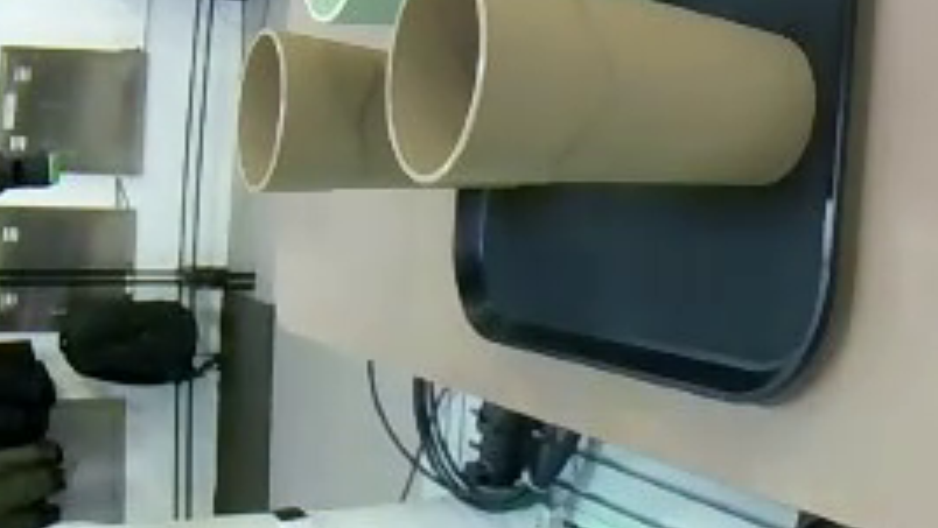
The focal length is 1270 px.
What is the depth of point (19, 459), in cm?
376.1
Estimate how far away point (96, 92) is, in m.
3.967
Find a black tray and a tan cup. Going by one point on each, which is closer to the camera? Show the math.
Black tray: pixel (694, 291), depth ≈ 58.1 cm
Tan cup: pixel (530, 75), depth ≈ 42.3 cm
Depths: 42.3 < 58.1
Answer: tan cup
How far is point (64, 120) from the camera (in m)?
3.927
